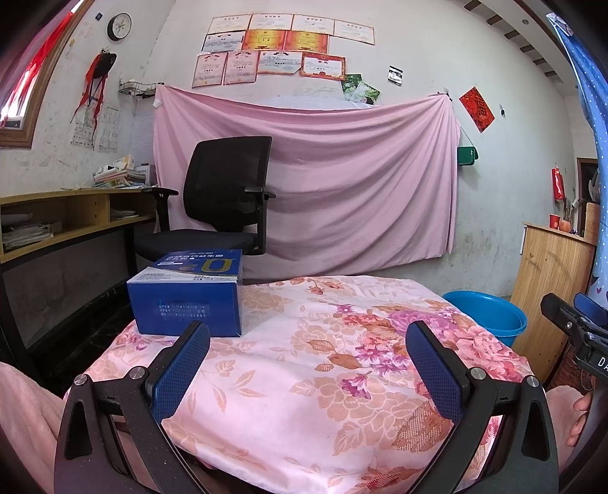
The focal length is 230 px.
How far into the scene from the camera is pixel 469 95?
1180 millimetres

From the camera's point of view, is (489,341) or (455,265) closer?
(489,341)

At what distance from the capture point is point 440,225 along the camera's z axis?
1.322 metres

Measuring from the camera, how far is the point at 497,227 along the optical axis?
1461 millimetres

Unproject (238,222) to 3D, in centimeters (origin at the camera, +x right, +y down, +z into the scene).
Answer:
(-32.8, -16.8, 111.3)

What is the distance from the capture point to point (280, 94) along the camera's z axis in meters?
1.120

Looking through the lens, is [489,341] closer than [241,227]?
Yes

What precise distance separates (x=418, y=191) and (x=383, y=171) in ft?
0.826

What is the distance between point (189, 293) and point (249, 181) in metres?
0.883

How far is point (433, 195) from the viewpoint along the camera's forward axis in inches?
50.26

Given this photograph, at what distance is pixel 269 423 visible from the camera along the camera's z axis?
0.477 ft

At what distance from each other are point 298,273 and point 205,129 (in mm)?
980

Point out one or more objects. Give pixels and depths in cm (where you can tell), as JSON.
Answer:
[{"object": "blue box", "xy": [186, 300], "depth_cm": 24.6}, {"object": "floral cloth", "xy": [304, 380], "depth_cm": 18.9}, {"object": "pink sheet", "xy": [342, 182], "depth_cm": 121.8}, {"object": "wooden cabinet", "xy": [551, 289]}, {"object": "blue basin", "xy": [490, 312], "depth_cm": 53.6}, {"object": "black office chair", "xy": [224, 194], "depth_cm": 105.1}]

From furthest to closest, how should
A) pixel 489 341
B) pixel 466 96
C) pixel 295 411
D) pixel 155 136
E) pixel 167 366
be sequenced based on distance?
pixel 466 96
pixel 155 136
pixel 489 341
pixel 295 411
pixel 167 366

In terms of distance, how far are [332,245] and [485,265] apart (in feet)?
4.511

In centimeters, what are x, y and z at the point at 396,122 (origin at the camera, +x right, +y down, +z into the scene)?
(55.3, -81.3, 117.2)

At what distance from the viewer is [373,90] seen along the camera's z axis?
1.153 meters

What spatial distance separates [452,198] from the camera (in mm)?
1290
